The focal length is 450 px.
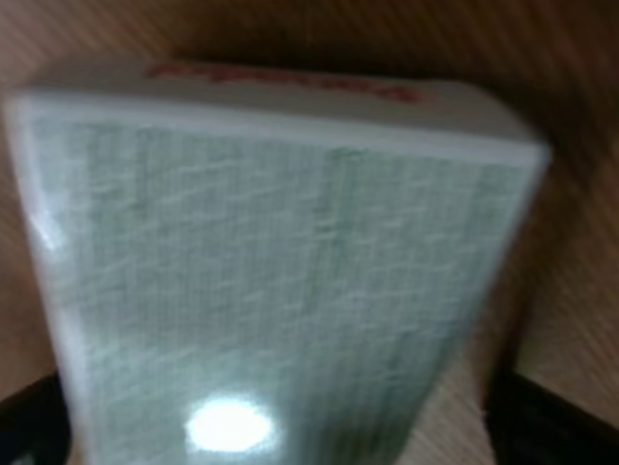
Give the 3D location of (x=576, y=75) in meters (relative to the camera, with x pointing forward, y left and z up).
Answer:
(0.068, -0.039, 0.023)

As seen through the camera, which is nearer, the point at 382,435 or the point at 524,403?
the point at 382,435

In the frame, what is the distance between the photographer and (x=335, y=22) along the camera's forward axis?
6.3 centimetres

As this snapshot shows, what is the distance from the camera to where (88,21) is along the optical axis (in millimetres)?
61

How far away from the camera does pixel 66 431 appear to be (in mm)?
91

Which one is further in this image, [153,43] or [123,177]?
[153,43]

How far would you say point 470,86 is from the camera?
0.220 ft

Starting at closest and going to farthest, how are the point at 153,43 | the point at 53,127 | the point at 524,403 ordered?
1. the point at 53,127
2. the point at 153,43
3. the point at 524,403

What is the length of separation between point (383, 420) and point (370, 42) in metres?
0.053

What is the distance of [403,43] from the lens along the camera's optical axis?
6.5 centimetres

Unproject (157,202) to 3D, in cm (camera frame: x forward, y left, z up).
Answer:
(4.3, 1.5, 0.3)

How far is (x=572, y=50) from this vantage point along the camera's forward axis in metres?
0.067

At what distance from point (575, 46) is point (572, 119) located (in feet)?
0.035

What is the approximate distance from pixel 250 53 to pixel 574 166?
0.179 ft

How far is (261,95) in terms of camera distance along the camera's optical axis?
0.142 ft

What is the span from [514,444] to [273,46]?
0.084 meters

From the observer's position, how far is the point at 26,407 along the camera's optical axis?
3.02 inches

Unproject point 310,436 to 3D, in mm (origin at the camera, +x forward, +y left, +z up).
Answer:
(62, 0, -28)

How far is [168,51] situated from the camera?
0.063 meters

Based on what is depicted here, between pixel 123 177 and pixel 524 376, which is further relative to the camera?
pixel 524 376

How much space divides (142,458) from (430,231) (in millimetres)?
51

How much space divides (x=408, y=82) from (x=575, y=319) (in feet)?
0.196

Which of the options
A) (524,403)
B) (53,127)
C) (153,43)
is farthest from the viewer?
(524,403)
